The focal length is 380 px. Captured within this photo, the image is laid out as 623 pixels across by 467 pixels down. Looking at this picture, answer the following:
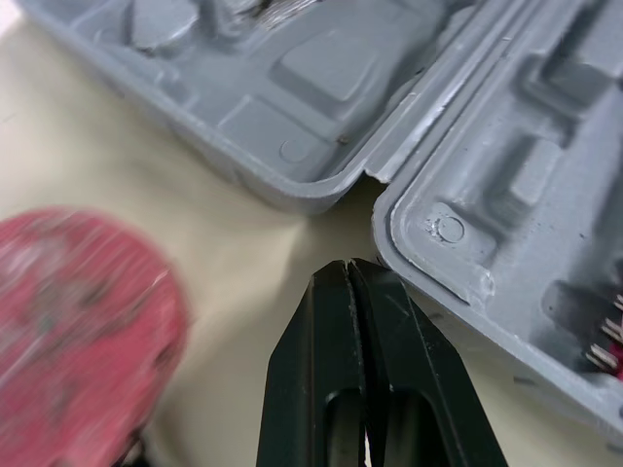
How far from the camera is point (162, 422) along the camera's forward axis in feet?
0.289

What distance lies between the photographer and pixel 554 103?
0.118 metres

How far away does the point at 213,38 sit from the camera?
0.449ft

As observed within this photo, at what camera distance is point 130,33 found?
0.432 ft

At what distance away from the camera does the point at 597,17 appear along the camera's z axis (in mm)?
128

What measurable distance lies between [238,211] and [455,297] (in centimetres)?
6.3

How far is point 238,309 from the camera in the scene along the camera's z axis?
101mm

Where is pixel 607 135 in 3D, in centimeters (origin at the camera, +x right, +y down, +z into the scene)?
(9.1, -3.1, 11.8)

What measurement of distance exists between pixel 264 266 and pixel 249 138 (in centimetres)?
4.3

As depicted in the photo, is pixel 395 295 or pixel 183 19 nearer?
pixel 395 295

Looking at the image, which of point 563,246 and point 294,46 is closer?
point 563,246

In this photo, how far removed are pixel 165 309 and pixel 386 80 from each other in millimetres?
101

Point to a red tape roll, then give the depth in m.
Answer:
(78, 332), 0.083 m

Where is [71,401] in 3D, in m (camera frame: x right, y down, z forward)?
(-0.050, 0.034, 0.077)

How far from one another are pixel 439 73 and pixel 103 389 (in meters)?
0.120

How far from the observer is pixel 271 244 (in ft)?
0.355

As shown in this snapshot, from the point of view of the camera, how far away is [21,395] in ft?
0.253
